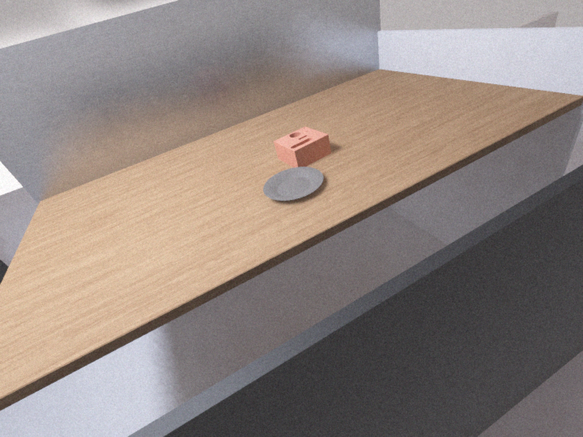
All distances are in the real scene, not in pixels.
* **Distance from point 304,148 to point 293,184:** 0.127m
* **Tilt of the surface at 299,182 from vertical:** 90°
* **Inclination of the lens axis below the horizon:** 36°
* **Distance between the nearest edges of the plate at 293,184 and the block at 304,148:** 0.011m
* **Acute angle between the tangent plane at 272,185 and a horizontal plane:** 20°
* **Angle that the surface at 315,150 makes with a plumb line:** 0°
